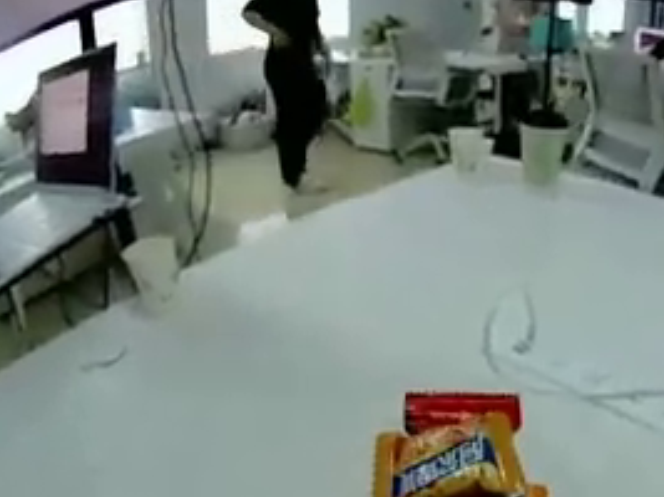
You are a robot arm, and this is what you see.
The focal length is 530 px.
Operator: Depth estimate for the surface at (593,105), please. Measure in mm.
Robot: around 1930 millimetres
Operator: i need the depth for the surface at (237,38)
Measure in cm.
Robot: around 468.3 centimetres
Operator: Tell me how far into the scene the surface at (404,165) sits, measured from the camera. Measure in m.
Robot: around 3.694 metres
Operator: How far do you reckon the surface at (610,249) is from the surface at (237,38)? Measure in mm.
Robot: around 4670 millimetres
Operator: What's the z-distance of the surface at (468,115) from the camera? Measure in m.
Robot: around 3.858 metres
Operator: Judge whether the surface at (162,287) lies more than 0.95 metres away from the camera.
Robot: no
